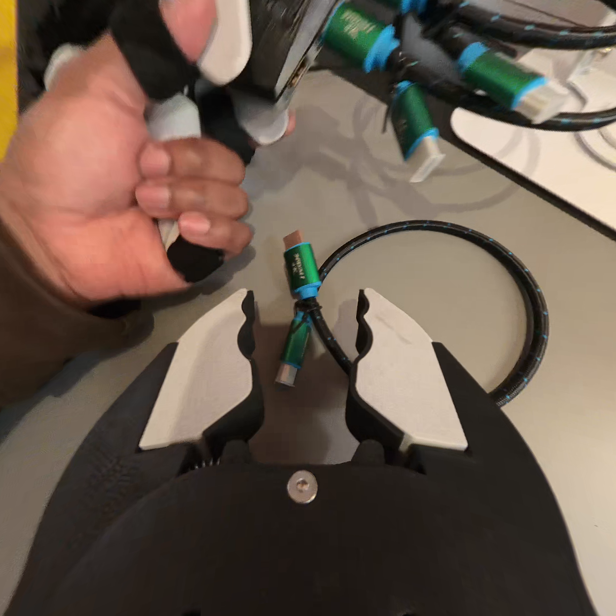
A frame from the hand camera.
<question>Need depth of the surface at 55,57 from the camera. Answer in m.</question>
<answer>about 0.119m</answer>
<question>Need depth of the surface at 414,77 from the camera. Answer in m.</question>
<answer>about 0.115m</answer>
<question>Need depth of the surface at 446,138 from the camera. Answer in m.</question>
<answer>about 0.211m</answer>
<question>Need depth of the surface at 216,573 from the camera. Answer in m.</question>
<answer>about 0.040m</answer>
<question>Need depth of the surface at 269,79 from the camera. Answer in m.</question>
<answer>about 0.124m</answer>
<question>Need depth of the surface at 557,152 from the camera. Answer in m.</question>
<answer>about 0.191m</answer>
